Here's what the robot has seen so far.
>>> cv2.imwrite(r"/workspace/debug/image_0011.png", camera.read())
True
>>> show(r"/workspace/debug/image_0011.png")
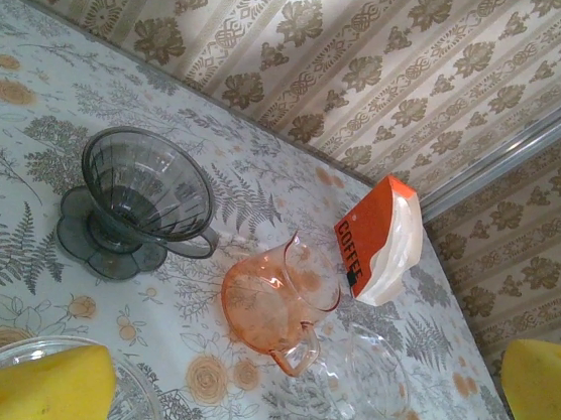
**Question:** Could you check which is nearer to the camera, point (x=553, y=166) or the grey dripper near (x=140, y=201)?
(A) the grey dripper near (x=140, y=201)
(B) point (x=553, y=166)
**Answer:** (A)

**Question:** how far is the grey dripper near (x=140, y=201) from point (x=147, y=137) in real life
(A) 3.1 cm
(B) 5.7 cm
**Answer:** (B)

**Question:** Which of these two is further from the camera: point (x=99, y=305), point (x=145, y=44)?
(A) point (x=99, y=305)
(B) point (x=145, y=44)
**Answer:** (B)

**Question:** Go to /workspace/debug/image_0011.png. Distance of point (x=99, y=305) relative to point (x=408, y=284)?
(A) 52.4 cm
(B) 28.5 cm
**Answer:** (A)

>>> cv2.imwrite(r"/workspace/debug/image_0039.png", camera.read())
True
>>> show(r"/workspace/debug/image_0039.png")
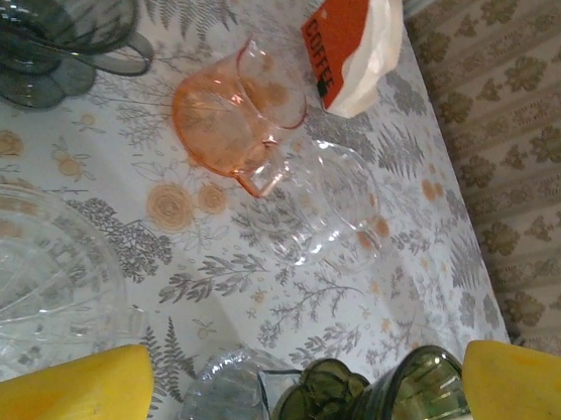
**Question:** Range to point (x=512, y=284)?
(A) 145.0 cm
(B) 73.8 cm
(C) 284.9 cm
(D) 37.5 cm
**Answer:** (B)

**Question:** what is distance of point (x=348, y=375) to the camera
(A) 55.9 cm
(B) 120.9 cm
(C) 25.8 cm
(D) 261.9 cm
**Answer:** (C)

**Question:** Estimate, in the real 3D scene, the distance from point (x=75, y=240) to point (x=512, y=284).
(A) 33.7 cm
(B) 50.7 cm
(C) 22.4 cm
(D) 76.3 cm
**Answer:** (D)

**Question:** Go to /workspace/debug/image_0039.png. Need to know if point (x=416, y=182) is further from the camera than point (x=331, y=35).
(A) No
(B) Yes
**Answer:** (B)

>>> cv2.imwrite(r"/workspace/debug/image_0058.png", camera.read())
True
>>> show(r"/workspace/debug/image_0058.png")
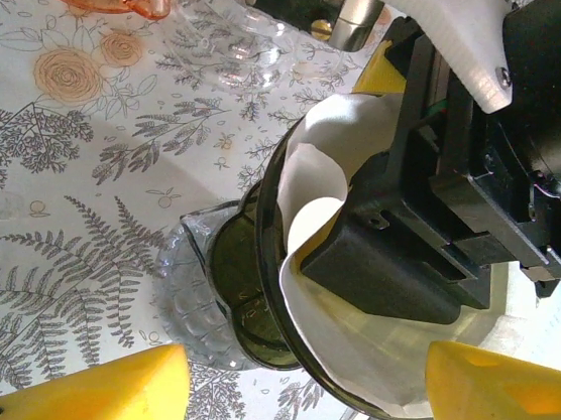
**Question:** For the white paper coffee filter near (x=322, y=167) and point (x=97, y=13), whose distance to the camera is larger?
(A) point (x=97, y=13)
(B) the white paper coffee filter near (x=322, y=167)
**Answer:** (A)

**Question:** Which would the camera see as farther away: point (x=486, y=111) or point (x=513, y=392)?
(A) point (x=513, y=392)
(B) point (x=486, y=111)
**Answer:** (B)

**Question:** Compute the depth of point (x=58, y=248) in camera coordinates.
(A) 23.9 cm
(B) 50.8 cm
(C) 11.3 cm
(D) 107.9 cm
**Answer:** (A)

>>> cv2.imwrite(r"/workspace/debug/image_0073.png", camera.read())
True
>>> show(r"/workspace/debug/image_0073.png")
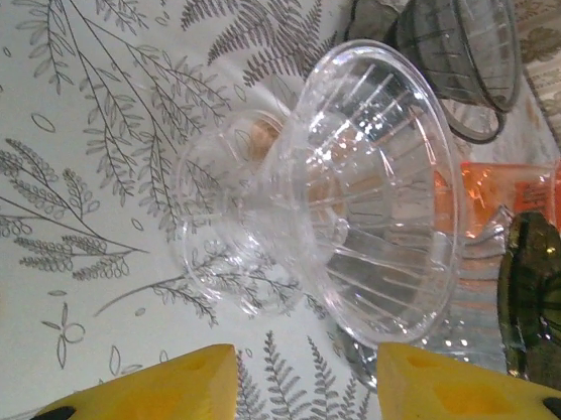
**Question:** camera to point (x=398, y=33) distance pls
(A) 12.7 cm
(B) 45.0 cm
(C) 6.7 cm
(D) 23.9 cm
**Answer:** (D)

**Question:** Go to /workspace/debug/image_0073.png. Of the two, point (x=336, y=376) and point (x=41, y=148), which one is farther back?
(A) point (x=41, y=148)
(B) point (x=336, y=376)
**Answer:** (B)

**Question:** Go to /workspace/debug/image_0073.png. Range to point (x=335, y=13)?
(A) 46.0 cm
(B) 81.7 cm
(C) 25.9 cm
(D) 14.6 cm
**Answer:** (C)

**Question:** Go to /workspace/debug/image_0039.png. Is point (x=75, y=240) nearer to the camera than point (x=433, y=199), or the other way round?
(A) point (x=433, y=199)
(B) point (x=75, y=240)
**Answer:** (B)

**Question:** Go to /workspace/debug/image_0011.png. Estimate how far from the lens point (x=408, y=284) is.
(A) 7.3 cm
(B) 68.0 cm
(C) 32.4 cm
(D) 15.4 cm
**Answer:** (B)

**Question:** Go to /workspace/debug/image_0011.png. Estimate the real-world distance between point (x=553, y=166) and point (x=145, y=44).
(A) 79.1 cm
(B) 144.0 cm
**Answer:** (A)

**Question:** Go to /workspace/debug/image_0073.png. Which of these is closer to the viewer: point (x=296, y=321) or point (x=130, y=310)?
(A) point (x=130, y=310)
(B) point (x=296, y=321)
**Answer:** (A)

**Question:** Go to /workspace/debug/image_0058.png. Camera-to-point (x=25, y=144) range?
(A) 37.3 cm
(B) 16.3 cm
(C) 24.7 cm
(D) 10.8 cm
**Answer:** (C)

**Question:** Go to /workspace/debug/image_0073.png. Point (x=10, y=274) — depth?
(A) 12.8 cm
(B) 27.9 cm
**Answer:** (A)

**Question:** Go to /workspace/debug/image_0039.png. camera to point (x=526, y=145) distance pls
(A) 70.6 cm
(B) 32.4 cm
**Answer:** (A)

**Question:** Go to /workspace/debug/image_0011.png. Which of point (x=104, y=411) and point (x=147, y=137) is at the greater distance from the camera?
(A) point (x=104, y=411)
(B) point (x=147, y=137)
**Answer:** (B)

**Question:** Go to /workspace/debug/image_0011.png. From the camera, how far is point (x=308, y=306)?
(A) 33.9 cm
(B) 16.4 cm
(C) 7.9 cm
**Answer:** (A)

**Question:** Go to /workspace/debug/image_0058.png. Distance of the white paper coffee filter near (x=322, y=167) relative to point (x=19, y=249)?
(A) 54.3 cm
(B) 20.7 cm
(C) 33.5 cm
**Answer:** (B)

